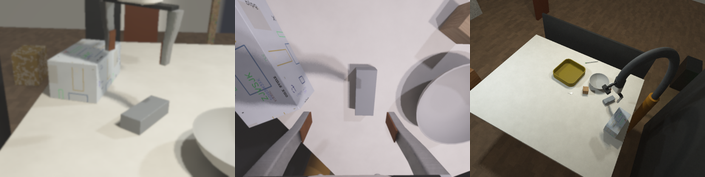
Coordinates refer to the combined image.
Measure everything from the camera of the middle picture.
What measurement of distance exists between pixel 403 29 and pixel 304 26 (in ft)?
0.577

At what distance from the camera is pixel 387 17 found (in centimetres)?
21.2

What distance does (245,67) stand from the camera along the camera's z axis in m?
0.168

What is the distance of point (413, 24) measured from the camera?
0.216 metres

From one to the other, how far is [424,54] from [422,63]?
1.7 cm

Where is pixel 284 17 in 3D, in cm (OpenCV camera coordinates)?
(-11.7, -12.2, 21.4)

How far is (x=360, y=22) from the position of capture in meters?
0.215

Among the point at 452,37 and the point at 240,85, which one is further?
the point at 452,37

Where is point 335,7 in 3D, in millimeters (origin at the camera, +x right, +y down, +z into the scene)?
(-28, -136, 208)

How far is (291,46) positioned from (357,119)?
0.664 feet

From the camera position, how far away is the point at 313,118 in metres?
0.287

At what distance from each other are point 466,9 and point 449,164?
0.366 m

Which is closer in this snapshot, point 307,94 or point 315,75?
point 307,94

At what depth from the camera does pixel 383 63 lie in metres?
0.240

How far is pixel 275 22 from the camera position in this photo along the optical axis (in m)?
0.209

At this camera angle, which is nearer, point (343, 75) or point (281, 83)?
point (281, 83)

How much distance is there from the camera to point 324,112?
280mm
